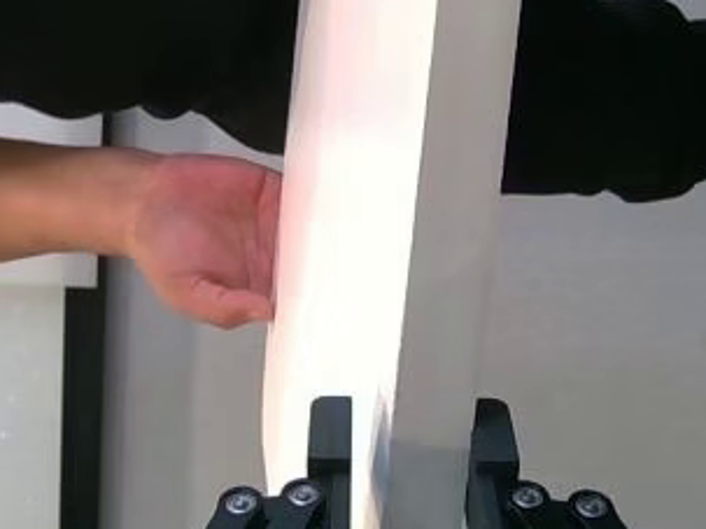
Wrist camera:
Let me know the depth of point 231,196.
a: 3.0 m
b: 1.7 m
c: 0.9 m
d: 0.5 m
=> d
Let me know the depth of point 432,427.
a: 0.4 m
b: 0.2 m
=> b
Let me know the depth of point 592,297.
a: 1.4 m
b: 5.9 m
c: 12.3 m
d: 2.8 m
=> a
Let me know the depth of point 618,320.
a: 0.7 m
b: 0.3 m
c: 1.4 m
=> c
